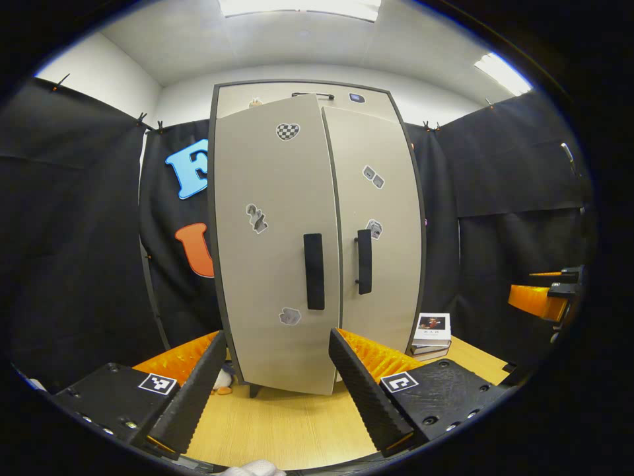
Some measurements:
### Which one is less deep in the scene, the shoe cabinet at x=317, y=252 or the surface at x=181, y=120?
Looks like the shoe cabinet at x=317, y=252.

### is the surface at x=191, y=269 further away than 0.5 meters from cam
Yes

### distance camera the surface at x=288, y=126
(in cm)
Roughly 32.9 centimeters.

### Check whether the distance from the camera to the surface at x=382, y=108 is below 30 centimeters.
No

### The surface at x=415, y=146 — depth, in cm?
Roughly 104.5 centimeters from the viewpoint.

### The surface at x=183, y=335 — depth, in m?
Around 0.839 meters.

